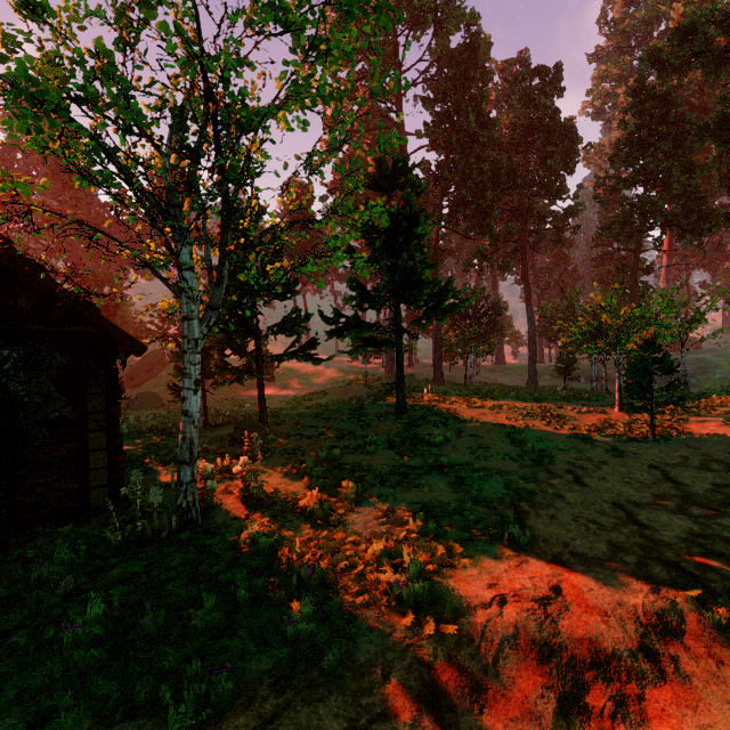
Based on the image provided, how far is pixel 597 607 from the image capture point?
15.2 ft

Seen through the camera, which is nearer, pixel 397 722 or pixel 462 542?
pixel 397 722

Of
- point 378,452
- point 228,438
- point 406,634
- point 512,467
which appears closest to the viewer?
point 406,634

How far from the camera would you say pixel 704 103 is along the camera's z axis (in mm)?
45031

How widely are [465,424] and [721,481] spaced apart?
7506 millimetres

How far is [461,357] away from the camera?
30234mm

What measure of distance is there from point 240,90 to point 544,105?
40350mm

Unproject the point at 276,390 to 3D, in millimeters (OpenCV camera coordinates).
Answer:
(-9975, 2896, 41188)

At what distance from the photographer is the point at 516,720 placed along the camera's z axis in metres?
3.54

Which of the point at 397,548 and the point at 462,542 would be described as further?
the point at 462,542

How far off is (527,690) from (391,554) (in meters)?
2.27

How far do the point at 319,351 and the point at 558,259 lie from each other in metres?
44.6

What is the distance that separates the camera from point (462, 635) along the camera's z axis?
426 centimetres

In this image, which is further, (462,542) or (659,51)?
(659,51)

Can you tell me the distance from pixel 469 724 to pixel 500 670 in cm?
72

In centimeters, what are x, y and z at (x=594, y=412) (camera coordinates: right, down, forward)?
(1011, 208, 1606)

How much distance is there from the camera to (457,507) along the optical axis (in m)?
7.73

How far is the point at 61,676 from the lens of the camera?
3.71 meters

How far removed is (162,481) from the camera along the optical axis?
30.2 ft

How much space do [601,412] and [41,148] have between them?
19.1 m

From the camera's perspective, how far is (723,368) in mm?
34875

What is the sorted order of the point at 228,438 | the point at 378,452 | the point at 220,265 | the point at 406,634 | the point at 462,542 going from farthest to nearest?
the point at 228,438 → the point at 378,452 → the point at 220,265 → the point at 462,542 → the point at 406,634

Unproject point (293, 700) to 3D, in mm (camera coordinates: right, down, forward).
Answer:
(-675, 3182, 3457)
